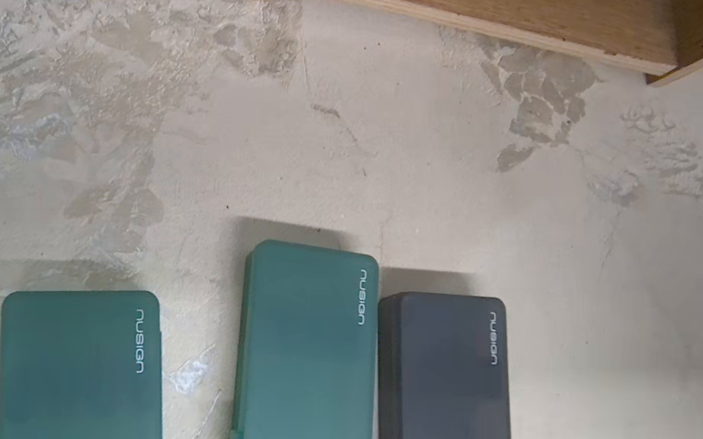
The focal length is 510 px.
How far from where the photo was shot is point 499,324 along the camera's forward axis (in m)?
0.299

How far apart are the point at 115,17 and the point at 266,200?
0.396 ft

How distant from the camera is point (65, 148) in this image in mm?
239

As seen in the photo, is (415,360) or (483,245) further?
(483,245)

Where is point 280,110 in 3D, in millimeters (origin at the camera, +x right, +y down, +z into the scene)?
(-43, -57, 297)

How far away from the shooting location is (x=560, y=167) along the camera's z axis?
37.9 centimetres

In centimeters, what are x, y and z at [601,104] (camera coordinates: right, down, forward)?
(16.9, -7.3, 40.9)

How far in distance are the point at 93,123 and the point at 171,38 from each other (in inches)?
2.49

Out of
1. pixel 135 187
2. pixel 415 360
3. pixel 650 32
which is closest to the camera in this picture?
pixel 135 187

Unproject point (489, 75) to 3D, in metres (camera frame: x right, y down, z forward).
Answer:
(0.086, -0.086, 0.370)

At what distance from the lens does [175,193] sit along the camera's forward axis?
25.9 centimetres

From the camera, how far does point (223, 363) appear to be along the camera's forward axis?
25.1 cm

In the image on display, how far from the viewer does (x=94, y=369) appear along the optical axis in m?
0.201

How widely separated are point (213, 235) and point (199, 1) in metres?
0.126

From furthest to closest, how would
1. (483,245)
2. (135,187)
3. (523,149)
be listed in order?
(523,149) > (483,245) > (135,187)

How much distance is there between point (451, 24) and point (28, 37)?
0.241 meters

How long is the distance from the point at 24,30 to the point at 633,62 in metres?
0.387

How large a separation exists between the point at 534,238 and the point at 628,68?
142 mm

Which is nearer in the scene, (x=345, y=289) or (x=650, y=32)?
(x=345, y=289)

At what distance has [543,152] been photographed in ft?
1.233

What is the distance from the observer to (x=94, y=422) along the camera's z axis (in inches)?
7.69

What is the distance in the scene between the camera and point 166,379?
23.6 centimetres

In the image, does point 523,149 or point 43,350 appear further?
point 523,149
